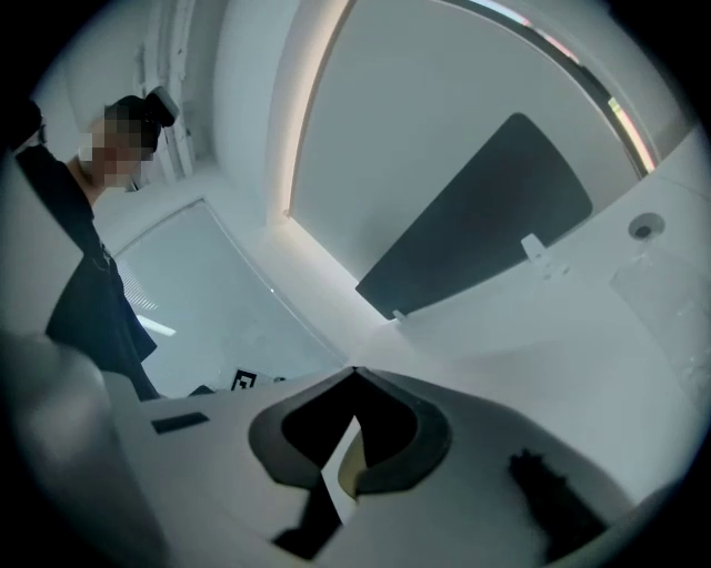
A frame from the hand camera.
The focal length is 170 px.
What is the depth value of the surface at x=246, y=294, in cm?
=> about 84.8 centimeters
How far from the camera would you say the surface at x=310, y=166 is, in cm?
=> about 72.1 centimeters
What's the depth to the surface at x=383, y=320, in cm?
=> about 104.4 centimeters
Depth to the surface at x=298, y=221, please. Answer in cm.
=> about 106.8 centimeters
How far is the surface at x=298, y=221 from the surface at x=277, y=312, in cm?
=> about 62.1 centimeters
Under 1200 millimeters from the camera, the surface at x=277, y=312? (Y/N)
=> Y
